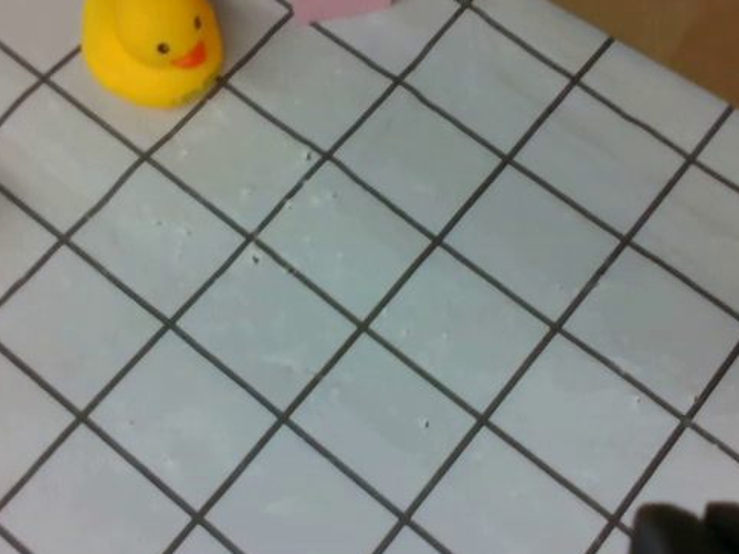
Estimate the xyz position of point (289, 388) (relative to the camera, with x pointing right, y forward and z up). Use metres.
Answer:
(-0.025, 0.289, -0.035)

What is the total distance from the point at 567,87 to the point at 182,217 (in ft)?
0.466

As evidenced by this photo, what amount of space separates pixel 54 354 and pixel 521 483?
5.95 inches

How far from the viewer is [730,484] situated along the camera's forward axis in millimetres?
286

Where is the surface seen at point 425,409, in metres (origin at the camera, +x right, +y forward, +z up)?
(0.017, 0.289, -0.042)

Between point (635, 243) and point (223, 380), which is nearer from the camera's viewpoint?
point (223, 380)

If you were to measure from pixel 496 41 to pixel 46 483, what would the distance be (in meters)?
0.215

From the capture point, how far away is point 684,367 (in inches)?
11.76

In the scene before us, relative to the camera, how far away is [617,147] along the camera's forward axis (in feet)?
1.074

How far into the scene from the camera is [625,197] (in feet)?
1.050

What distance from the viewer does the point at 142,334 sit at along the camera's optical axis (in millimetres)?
293

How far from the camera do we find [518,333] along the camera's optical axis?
0.300 m

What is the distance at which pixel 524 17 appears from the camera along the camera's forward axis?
1.131 feet

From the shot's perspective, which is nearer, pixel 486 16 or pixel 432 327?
pixel 432 327

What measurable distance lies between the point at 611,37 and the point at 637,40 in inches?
0.42

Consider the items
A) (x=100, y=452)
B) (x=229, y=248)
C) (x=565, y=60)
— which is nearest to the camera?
(x=100, y=452)

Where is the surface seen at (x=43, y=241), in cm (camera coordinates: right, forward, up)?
(-10.8, 30.3, 1.2)

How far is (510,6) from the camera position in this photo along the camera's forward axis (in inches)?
13.62

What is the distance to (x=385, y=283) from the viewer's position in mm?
304

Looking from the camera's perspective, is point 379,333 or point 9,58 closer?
point 379,333

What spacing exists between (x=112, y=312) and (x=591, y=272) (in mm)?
157

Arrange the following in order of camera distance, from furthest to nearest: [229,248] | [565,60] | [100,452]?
[565,60]
[229,248]
[100,452]

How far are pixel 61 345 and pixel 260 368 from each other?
6.4 centimetres
